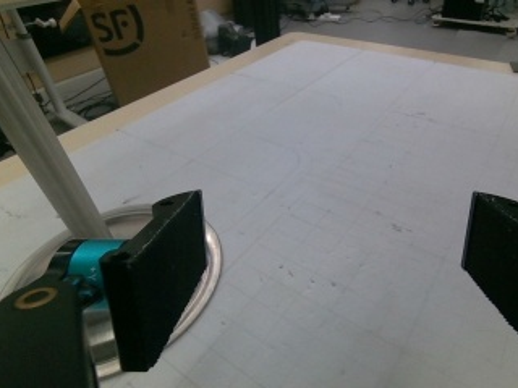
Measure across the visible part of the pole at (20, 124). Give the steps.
Real size ≈ 1.9 cm
Edge pixels: (5, 134), (41, 113)
Size in pixels = √((41 − 5)² + (134 − 113)²) = 42 px
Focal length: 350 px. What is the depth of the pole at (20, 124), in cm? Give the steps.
Distance = focal length × real size / size in pixels = 350 × 1.9 / 42 = 15.8 cm
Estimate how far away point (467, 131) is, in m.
0.390
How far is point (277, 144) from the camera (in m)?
0.381
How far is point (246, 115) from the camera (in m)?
0.434
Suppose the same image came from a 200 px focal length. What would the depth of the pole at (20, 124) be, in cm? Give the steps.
Distance = focal length × real size / size in pixels = 200 × 1.9 / 42 = 9.0 cm
